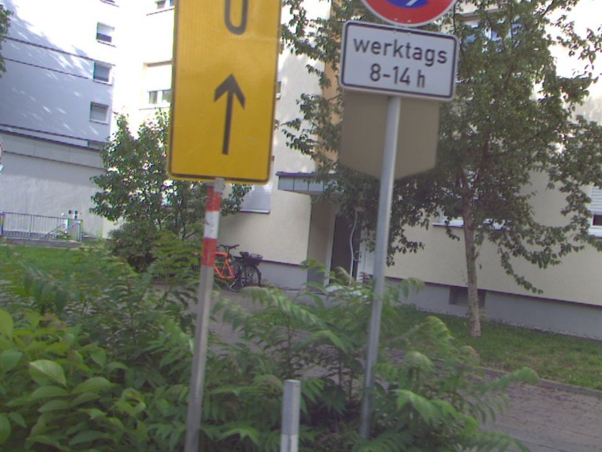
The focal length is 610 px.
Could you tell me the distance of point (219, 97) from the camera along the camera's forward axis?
8.42 ft

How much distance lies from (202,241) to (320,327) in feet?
25.4

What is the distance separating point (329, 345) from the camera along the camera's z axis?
848 cm

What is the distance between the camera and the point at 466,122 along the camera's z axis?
3.31 meters

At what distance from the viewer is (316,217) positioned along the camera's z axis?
1481 cm

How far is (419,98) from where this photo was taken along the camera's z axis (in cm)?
311

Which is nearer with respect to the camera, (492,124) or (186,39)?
(186,39)

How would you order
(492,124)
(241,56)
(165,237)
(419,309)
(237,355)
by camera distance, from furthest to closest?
(165,237)
(419,309)
(237,355)
(492,124)
(241,56)

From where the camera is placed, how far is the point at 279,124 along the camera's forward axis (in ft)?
9.38

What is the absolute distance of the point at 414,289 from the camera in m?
12.6

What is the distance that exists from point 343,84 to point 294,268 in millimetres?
12097

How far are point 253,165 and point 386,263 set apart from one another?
10625mm

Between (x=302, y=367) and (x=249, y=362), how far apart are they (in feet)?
2.11

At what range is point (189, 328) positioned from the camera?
896cm

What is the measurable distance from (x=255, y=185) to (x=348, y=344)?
592 cm

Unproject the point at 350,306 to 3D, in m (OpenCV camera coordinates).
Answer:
(0.96, 1.49, 11.60)

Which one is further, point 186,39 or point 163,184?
point 163,184

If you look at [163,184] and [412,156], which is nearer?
[412,156]

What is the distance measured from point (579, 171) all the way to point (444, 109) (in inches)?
158

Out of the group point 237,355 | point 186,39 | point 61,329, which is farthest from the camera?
point 237,355

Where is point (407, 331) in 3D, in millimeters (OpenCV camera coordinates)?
(1589, 1501, 8916)

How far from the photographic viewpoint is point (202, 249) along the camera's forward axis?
623 inches

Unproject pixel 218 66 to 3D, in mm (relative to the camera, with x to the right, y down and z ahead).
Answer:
(-318, -604, 2546)
